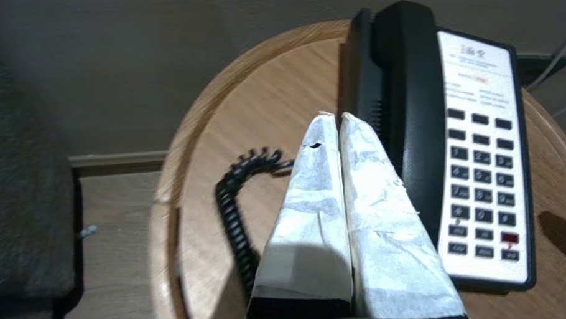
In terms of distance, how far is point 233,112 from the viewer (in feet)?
1.077

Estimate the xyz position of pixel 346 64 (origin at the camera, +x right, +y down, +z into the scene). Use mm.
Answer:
(54, -80, 339)

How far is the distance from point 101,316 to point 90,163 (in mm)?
295

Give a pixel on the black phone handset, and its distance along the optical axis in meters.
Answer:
(414, 123), 0.262 meters

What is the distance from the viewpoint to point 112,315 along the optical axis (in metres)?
0.810

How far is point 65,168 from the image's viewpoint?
68.4 cm

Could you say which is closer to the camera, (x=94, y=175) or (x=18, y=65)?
(x=18, y=65)

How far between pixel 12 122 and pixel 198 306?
1.094 feet

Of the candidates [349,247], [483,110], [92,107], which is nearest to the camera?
[349,247]

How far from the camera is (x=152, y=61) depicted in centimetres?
54.5

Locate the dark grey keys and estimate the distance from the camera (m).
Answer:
(482, 178), 0.305 m

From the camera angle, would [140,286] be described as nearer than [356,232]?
No

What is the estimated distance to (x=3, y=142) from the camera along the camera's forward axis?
0.428m

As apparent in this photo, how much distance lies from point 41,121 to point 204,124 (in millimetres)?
369

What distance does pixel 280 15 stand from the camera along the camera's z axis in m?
0.496

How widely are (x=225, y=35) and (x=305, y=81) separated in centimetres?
20.7

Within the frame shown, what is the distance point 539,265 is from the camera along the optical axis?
0.350 m

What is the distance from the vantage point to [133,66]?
0.547m

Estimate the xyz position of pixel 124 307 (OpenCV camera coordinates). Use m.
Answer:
(-0.309, 0.290, 0.818)
